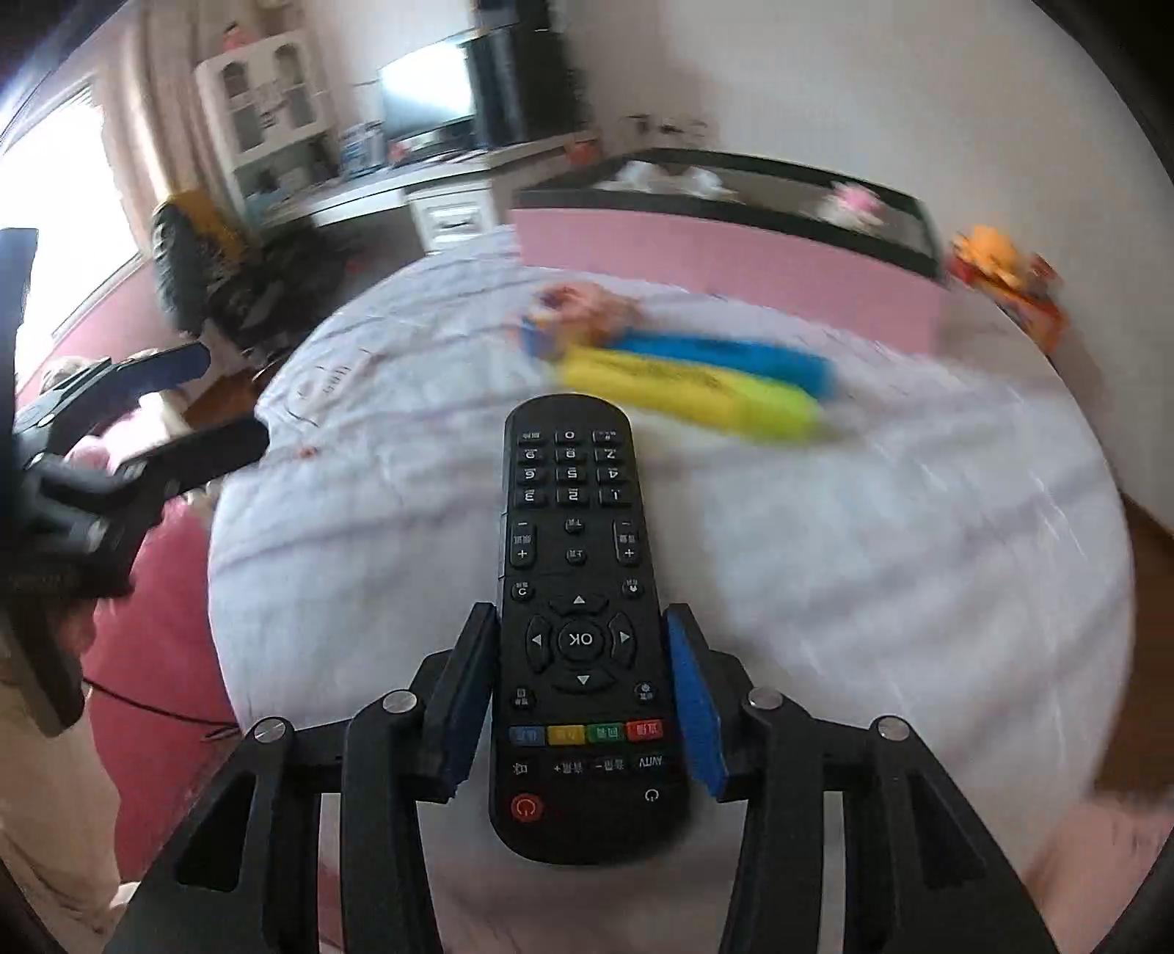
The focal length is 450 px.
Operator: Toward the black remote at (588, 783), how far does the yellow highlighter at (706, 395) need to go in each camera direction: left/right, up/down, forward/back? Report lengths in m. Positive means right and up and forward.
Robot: (-0.044, -0.095, -0.077)
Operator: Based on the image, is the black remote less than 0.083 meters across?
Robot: Yes.
